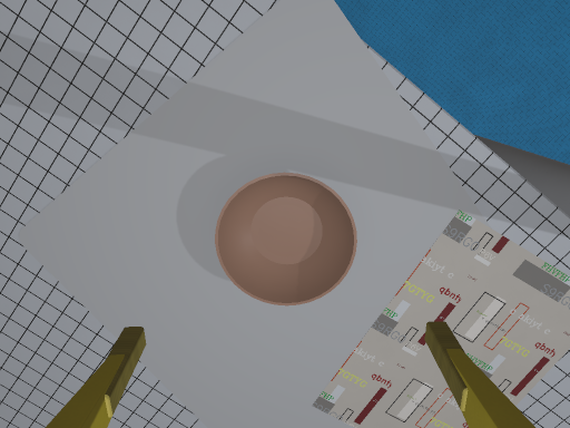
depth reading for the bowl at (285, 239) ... 46.2 centimetres
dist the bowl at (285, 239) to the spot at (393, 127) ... 16.0 centimetres
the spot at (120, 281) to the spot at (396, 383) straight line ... 34.9 centimetres
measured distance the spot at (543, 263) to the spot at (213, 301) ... 36.8 centimetres
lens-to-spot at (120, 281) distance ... 48.8 centimetres
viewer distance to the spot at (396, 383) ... 51.7 centimetres
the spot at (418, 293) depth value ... 48.0 centimetres
